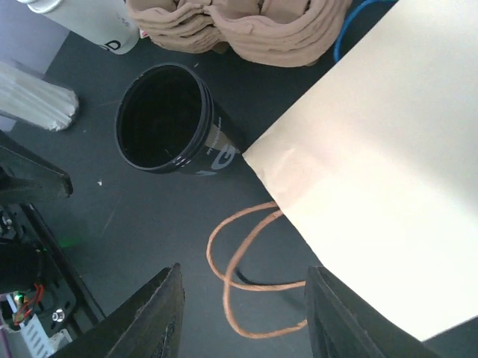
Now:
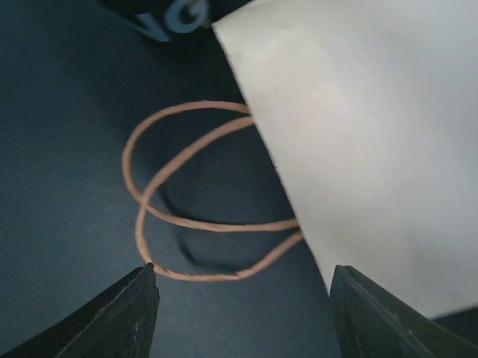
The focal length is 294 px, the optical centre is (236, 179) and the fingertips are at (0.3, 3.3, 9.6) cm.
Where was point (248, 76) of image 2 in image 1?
[272, 184]
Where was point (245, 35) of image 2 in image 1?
[262, 158]
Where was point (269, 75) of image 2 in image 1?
[285, 181]
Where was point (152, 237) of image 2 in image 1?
[235, 304]
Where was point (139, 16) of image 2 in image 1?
[197, 172]
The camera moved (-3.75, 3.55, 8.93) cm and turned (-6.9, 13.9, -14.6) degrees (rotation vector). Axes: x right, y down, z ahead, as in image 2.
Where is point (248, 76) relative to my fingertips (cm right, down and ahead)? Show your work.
Match in image 1: (272, 184)
Lens distortion: small
With the camera's turn undone = (272, 184) rotated by (6.9, -13.9, 14.6) degrees = (203, 149)
Parallax in y = 149 - 76 = 73 px
Pixels from centre = 149 - 179 = -30 px
Depth = (focal length * move down - pixels from centre * move ahead) / parallax = (294 * 3.55 - (-30) * 8.93) / 73 = (1043.7 - (-267.9)) / 73 = 1311.6 / 73 = 18.0 cm
Right of the camera = (x - centre x) * depth / focal length = (248 - 236) * 18.0 / 294 = 0.7 cm
Down from the camera = (y - centre y) * depth / focal length = (76 - 179) * 18.0 / 294 = -6.3 cm
Offset = (right, down, depth) - fingertips = (0.7, -6.3, 18.0) - (0.3, 3.3, 9.6) = (0.4, -9.6, 8.4) cm
Between the fingers? no
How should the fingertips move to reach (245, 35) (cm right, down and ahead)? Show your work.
Match in image 1: (262, 158)
Lens distortion: small
With the camera's turn undone = (262, 158) rotated by (6.9, -13.9, 14.6) degrees = (200, 120)
Parallax in y = 120 - 35 = 85 px
Pixels from centre = 120 - 179 = -59 px
Depth = (focal length * move down - pixels from centre * move ahead) / parallax = (294 * 3.55 - (-59) * 8.93) / 85 = (1043.7 - (-526.87)) / 85 = 1570.57 / 85 = 18.5 cm
Right of the camera = (x - centre x) * depth / focal length = (245 - 236) * 18.5 / 294 = 0.6 cm
Down from the camera = (y - centre y) * depth / focal length = (35 - 179) * 18.5 / 294 = -9.1 cm
Offset = (right, down, depth) - fingertips = (0.6, -9.1, 18.5) - (0.3, 3.3, 9.6) = (0.3, -12.4, 8.9) cm
Between the fingers? no
